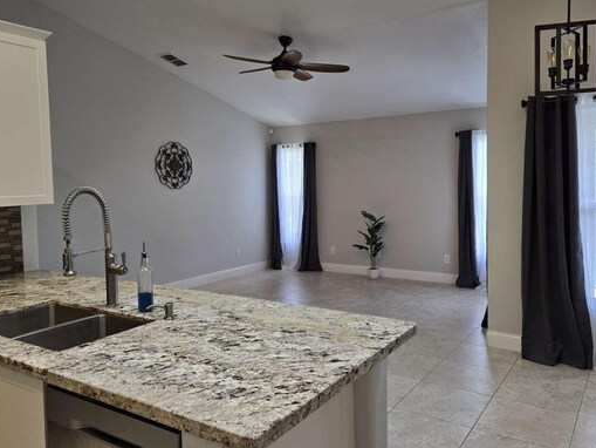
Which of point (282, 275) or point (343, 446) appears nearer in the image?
point (343, 446)

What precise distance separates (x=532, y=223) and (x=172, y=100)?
4.59 m

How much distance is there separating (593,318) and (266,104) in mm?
5036

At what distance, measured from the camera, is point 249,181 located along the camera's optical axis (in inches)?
298

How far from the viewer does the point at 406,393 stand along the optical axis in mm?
3132

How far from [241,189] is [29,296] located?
5.16m

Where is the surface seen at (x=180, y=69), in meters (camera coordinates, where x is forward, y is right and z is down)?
(5.92, -1.50, -1.97)

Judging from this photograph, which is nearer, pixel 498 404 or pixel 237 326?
pixel 237 326

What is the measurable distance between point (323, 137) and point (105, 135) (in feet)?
11.4

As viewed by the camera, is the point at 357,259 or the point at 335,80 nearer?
the point at 335,80

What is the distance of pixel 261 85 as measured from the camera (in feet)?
20.1

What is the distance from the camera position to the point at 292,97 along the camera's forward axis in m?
6.46

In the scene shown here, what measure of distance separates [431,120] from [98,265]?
15.6 ft

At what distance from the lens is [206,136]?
6.64 meters

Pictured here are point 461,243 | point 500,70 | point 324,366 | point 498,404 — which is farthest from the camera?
point 461,243

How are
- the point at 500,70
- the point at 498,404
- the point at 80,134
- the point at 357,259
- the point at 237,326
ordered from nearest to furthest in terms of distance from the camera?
the point at 237,326, the point at 498,404, the point at 500,70, the point at 80,134, the point at 357,259

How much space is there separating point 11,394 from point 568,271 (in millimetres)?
3493

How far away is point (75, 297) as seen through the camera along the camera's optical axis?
7.40 feet

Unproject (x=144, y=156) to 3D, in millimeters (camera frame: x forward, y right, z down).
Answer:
(5773, -1895, -837)

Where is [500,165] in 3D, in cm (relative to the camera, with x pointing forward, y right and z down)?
(374, 166, -47)

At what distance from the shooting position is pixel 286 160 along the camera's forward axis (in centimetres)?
782

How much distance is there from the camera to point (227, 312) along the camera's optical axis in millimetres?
1923

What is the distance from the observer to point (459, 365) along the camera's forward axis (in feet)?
11.7
